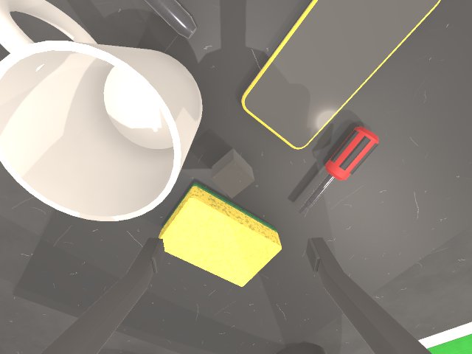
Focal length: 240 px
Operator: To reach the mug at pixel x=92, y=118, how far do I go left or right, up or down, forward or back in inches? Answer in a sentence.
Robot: Using the gripper's own axes, the move from the fingertips to the mug at pixel x=92, y=118 is 4.0 inches left, 2.2 inches up and 2.7 inches forward.
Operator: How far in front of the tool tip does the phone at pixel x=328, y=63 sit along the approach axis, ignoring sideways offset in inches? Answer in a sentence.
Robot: Along the gripper's pointing direction, the phone at pixel x=328, y=63 lies ahead of the fingertips by 3.6 inches.
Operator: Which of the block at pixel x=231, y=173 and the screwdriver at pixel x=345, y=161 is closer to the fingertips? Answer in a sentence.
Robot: For the screwdriver at pixel x=345, y=161 versus the block at pixel x=231, y=173, the item nearer the tool tip is the block.
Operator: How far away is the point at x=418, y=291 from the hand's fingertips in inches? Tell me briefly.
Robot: Distance from the fingertips to the point at x=418, y=291: 12.7 inches.
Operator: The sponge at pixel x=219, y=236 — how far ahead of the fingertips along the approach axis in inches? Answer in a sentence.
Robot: Depth-wise, along the approach, the sponge at pixel x=219, y=236 lies in front of the fingers by 2.8 inches.
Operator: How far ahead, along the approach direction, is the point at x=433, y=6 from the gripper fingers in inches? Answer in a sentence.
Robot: The gripper's remaining advance to be level with the point at x=433, y=6 is 3.6 inches.
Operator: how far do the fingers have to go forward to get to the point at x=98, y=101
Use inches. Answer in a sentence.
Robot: The approach-axis offset between the TCP and the point at x=98, y=101 is 3.2 inches.
